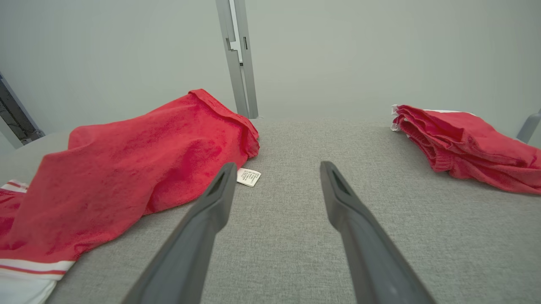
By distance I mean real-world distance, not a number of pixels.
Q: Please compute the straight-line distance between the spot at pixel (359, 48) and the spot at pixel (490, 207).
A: It comes to 544 millimeters.
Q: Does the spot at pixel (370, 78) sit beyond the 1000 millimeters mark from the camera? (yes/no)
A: no
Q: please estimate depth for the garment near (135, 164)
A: About 211 millimeters from the camera.
